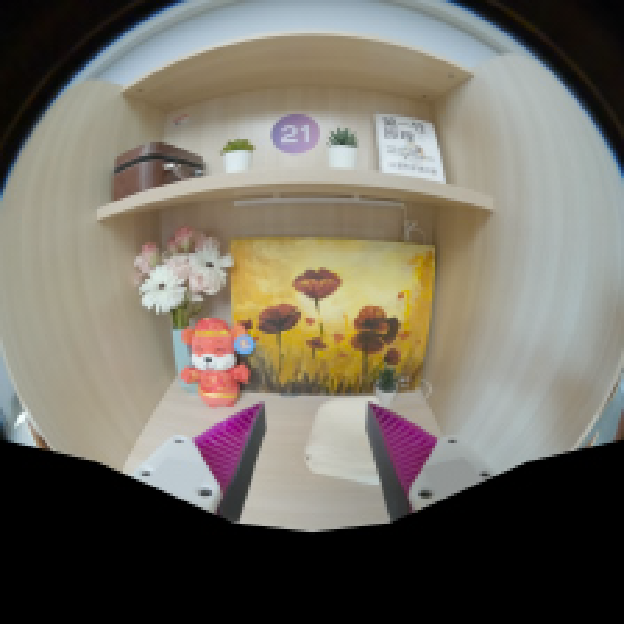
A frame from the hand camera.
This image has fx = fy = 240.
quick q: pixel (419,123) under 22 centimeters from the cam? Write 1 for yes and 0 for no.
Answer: 0
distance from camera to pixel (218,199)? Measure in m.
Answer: 0.502
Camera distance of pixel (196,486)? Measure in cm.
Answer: 6.2
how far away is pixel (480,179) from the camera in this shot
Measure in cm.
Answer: 30.7
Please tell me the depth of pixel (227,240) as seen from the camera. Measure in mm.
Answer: 562
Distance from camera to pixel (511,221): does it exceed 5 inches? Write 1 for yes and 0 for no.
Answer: 1
